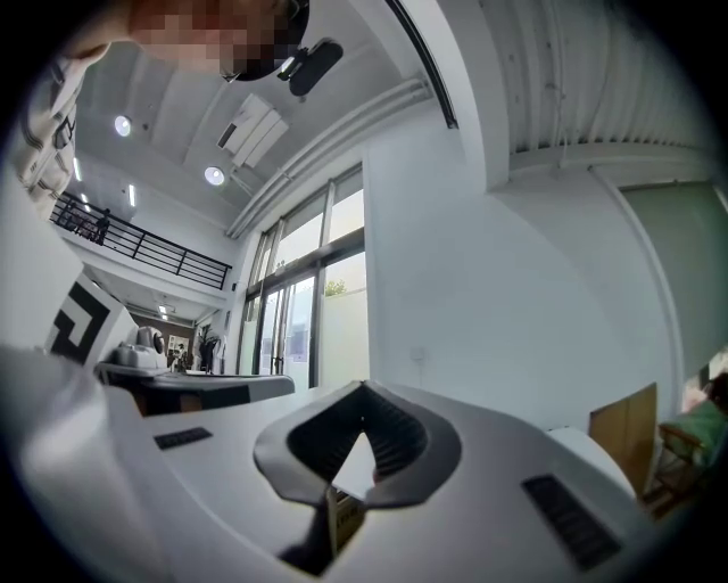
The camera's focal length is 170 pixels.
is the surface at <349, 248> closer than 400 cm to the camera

Yes.

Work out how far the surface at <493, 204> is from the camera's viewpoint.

105.8 cm.

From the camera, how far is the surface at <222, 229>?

384.4 cm.

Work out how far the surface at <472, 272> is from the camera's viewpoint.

102.9 cm.

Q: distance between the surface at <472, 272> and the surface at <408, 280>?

45.1 cm.

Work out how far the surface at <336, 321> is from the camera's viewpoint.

193.2 cm.

